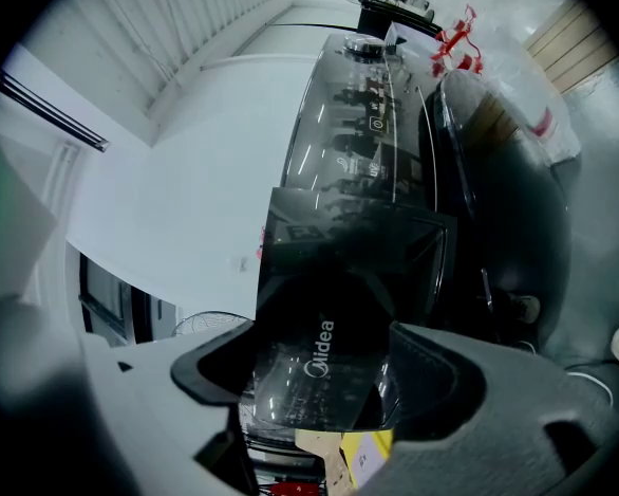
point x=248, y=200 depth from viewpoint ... 96.1 cm
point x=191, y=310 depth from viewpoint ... 92.0 cm
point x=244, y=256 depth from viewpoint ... 94.3 cm
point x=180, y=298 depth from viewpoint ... 92.5 cm
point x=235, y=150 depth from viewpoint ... 98.1 cm
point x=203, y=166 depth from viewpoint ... 97.7 cm
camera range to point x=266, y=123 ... 99.3 cm
